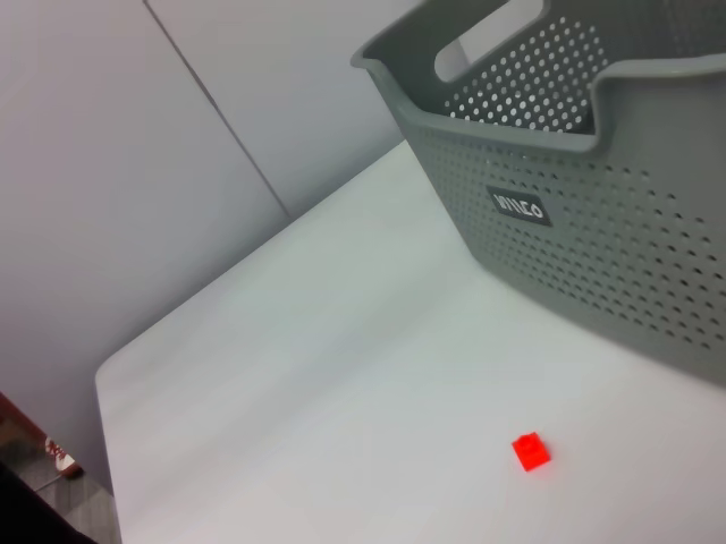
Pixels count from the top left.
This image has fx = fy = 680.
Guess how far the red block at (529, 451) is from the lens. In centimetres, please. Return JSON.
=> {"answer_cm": 38.9}
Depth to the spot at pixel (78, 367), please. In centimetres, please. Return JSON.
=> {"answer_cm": 82.1}
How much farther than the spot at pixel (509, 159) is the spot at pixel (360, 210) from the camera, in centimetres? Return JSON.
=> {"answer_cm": 41.1}
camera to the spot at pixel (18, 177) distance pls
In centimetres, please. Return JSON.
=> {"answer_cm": 72.7}
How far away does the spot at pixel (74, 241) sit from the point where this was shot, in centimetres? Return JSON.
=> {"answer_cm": 77.3}
